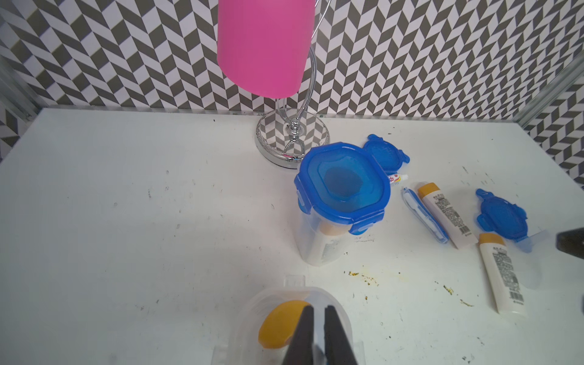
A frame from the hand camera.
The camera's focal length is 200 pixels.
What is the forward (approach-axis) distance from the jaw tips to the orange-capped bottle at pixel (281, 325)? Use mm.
14 millimetres.
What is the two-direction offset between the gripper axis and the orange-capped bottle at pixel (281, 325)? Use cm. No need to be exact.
2 centimetres to the left; 3 centimetres down.
